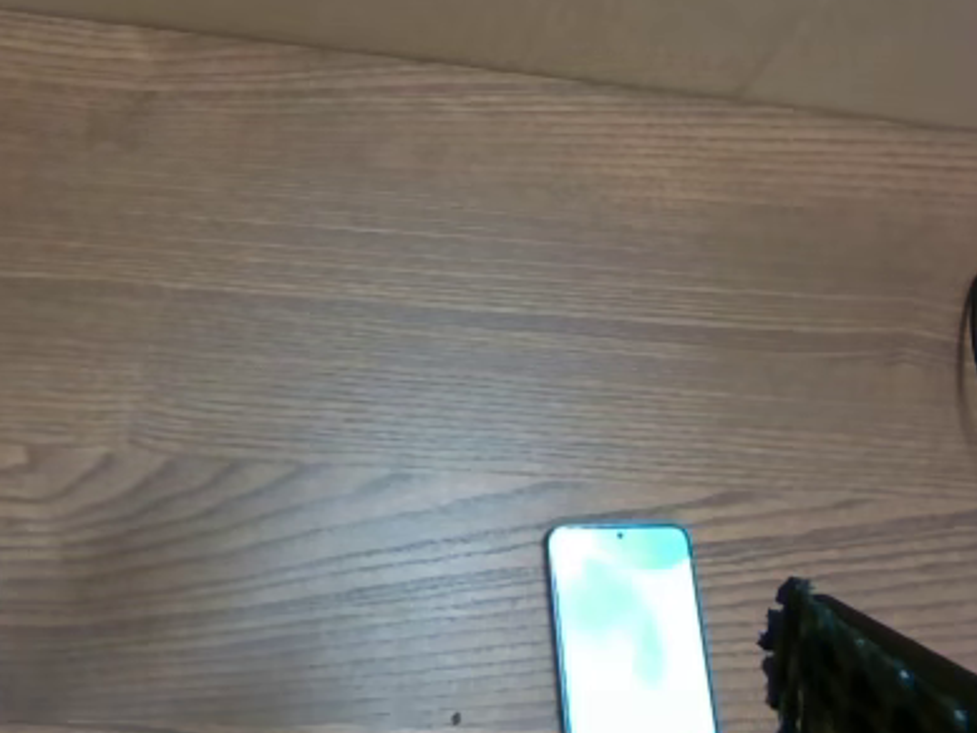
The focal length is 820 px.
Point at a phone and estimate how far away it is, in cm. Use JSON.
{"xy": [628, 615], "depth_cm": 40.2}
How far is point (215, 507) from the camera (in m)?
0.398
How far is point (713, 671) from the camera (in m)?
0.406
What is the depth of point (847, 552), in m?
0.438
